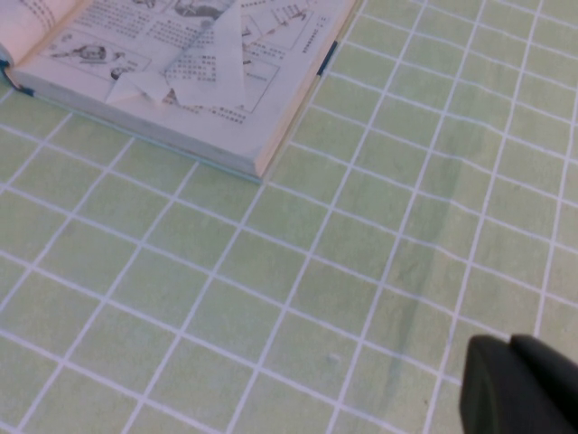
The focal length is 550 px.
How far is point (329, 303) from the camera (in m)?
0.331
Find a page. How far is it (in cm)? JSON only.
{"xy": [27, 20], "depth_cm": 37.6}
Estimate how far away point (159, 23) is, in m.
0.413
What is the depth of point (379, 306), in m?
0.333
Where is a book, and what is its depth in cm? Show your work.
Pixel: (209, 79)
Endpoints: (17, 89), (310, 89)
Apparent size = 310 − 17 = 293 px
Physical size ≈ 20.7 cm
Depth = focal length × physical size ÷ apparent size = 550 × 20.7 ÷ 293 = 38.9 cm
